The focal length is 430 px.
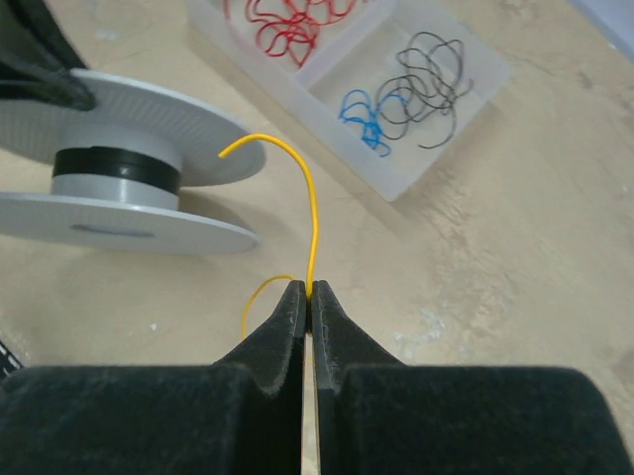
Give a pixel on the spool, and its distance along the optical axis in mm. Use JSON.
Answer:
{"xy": [143, 114], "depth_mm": 240}

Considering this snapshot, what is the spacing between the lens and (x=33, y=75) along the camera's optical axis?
19.1cm

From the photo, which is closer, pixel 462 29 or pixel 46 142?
pixel 46 142

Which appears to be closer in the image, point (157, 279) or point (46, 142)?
point (46, 142)

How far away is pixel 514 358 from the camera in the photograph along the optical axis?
416mm

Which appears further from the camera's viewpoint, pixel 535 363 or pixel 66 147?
pixel 535 363

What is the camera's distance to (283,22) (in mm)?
453

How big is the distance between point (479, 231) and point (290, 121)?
0.732ft

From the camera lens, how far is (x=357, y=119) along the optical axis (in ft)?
1.440

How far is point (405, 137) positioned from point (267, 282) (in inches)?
8.07

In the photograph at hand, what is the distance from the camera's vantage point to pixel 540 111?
487mm

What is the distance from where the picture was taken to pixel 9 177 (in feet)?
1.259

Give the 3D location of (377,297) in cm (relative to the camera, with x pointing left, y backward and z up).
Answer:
(-5.8, -40.9, -5.7)

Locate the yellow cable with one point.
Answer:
(315, 228)

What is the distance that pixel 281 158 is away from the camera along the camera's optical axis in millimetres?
426

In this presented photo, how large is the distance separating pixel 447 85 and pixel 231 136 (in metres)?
0.292

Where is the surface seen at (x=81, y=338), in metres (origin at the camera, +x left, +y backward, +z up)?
(0.201, -0.362, -0.087)

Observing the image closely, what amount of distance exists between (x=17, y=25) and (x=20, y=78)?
0.120 ft

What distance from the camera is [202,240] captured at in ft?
0.897
